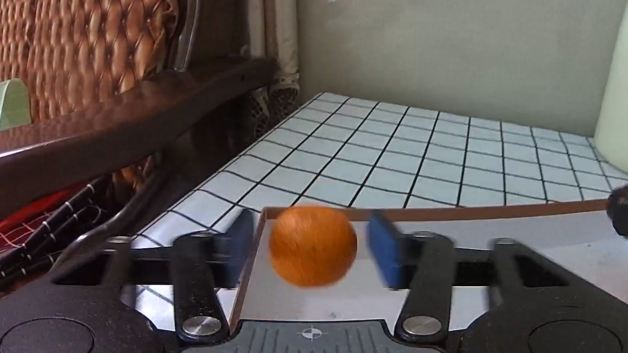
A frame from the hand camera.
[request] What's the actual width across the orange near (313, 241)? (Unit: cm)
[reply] 3.3 cm
